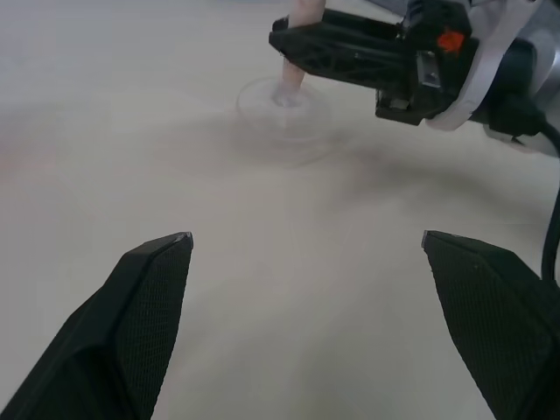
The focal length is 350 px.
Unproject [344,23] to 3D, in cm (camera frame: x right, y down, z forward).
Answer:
(3.4, -10.0, 18.2)

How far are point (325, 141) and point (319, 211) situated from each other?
0.288ft

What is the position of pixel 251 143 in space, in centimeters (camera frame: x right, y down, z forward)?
(-2.2, -5.2, 26.2)

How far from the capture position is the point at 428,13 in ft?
0.55

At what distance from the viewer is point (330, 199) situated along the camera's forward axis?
22.9 centimetres

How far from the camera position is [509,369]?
0.07m

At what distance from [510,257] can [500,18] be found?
0.466 ft

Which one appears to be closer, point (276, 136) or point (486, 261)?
point (486, 261)

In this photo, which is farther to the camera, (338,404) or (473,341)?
(338,404)

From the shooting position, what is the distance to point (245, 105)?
11.74 inches

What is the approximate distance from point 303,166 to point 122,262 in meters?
0.19

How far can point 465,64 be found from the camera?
17.6 cm

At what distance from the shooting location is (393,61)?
179 millimetres

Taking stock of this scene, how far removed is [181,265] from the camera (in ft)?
0.31

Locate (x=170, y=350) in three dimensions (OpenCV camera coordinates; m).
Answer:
(-0.026, 0.033, 0.082)

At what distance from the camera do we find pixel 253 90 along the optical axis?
31.7cm

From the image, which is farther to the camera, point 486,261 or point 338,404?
point 338,404

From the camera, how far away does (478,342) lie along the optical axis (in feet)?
0.25

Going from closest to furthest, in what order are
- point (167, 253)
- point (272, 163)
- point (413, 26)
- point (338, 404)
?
point (167, 253)
point (338, 404)
point (413, 26)
point (272, 163)

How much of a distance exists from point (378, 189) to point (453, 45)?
0.338ft

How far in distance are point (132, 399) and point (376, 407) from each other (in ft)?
0.30

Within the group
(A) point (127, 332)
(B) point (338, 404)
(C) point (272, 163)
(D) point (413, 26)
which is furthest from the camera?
(C) point (272, 163)

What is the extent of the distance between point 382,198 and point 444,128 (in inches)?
2.40
